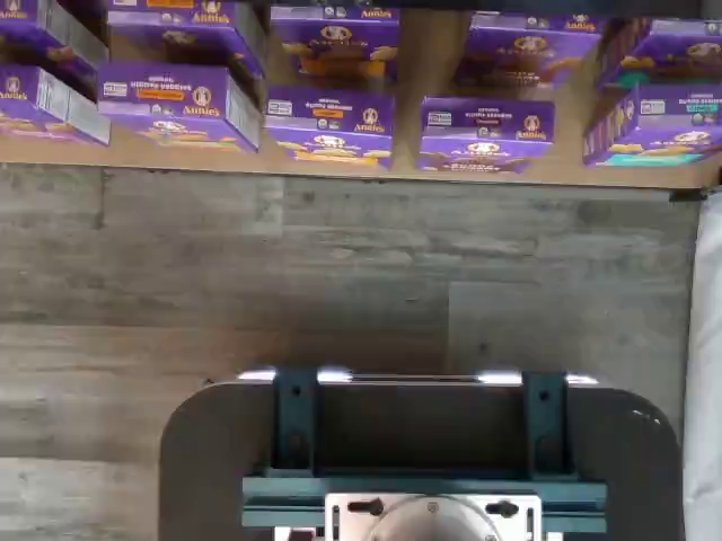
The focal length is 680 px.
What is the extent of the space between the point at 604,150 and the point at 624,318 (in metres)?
0.280

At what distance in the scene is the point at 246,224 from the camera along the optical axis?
1.010 m

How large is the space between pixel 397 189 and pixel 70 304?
20.26 inches

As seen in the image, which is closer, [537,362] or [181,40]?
[181,40]

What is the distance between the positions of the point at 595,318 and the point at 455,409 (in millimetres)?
418

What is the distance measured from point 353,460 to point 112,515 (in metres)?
0.532

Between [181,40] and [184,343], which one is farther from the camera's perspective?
[184,343]

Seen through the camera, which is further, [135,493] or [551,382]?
[135,493]

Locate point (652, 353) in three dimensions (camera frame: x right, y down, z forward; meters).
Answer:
(0.411, 0.103, 0.997)

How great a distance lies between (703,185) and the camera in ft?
3.049

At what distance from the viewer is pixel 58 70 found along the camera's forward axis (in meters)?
0.877

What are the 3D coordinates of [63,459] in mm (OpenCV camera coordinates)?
(-455, 262, 1016)

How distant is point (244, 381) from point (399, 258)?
389 mm

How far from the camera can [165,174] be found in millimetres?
1011

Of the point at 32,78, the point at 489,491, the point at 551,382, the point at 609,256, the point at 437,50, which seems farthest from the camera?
the point at 609,256

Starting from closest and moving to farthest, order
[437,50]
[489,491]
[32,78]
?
[489,491]
[32,78]
[437,50]

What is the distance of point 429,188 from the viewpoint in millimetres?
1005

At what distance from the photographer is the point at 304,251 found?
1009 mm

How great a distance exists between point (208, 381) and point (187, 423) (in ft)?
1.131

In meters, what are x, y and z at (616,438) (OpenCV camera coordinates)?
(0.239, 0.152, 0.666)

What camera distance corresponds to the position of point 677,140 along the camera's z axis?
2.514 ft

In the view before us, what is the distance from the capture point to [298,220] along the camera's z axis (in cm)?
100.9

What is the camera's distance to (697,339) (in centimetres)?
95.8
